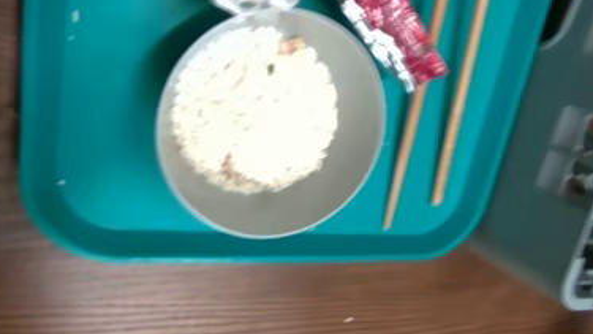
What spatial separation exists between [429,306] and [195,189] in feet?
0.77

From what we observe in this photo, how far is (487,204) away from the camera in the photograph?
384mm

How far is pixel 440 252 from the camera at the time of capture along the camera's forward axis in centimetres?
37.7

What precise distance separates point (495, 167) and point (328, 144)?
14.2 cm

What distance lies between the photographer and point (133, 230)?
309 millimetres

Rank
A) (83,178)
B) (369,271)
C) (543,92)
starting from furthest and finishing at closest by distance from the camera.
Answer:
(369,271)
(543,92)
(83,178)

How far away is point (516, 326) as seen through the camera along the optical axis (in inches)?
18.49

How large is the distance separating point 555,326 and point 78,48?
1.611 ft

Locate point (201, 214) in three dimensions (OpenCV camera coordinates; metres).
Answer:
(-0.049, 0.025, 0.280)

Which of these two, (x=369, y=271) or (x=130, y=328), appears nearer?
(x=130, y=328)

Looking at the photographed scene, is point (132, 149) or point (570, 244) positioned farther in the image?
point (570, 244)

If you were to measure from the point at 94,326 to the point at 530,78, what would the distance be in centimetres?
33.3

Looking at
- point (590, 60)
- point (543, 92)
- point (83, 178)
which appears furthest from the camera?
point (543, 92)

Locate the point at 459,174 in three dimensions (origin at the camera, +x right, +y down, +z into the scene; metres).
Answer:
(0.125, 0.006, 0.381)

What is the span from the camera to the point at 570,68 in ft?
1.08

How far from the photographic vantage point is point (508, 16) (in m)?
0.35

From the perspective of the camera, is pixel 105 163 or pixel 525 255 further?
pixel 525 255

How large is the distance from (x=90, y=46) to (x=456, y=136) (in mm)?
240

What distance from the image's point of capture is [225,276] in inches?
13.46

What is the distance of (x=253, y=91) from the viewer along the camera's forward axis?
0.964 ft

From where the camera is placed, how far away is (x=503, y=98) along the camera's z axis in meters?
0.36

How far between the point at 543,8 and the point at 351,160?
179 mm

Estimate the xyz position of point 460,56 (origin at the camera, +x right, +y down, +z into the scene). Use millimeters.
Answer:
(112, -76, 342)
